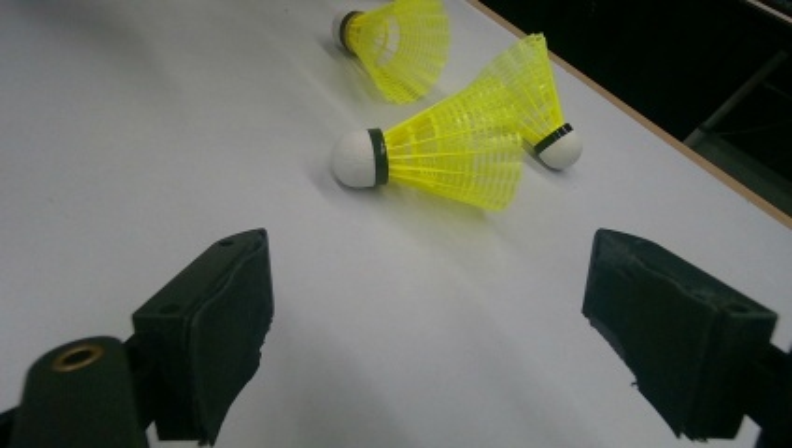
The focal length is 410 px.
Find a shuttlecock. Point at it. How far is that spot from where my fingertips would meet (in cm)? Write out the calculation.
Where the fingertips would meet: pixel (427, 255), depth ≈ 11.2 cm
Shuttlecock: pixel (380, 36), depth ≈ 26.3 cm
Ahead = object depth − fingertip depth = 26.3 − 11.2 = 15.1 cm
Right of the fingertips ≈ -1.8 cm
Down from the fingertips ≈ -13.1 cm
Distance = √(ahead² + right² + down²) = √(15.1² + (-1.8)² + (-13.1)²) = 20.1 cm
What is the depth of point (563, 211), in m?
0.241
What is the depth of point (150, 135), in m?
0.178
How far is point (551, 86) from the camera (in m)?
0.258
